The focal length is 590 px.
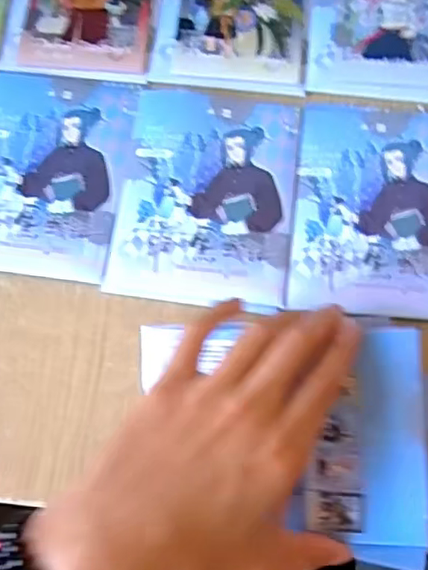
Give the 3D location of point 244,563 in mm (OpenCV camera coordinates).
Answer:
(13, 116, 241)

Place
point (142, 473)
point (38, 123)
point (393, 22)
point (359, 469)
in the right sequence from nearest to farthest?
point (142, 473), point (359, 469), point (38, 123), point (393, 22)

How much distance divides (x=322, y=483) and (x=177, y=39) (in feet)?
1.032

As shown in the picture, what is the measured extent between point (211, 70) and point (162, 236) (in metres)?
0.133

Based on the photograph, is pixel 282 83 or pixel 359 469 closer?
pixel 359 469

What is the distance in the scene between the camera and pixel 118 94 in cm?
40.9

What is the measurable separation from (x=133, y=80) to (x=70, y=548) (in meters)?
0.312

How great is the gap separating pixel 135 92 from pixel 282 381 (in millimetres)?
239

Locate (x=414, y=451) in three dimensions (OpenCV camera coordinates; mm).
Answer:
(99, 82, 291)

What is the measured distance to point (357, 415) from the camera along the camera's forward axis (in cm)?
30.0

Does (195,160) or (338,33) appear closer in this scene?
(195,160)

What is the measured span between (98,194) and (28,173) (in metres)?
0.047

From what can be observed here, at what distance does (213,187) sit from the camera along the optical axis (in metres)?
0.381

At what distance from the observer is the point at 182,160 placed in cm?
38.6

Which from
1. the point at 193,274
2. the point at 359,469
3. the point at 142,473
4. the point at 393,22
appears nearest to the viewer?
the point at 142,473

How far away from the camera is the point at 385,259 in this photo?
0.364 metres

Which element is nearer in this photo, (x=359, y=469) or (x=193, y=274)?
(x=359, y=469)

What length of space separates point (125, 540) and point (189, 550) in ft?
0.087

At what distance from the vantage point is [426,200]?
1.247ft

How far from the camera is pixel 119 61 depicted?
423mm

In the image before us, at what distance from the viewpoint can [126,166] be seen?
38.7cm

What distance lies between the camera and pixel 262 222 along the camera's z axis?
1.223 feet

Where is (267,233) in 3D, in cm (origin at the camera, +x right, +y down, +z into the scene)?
(3.3, -3.1, 37.0)
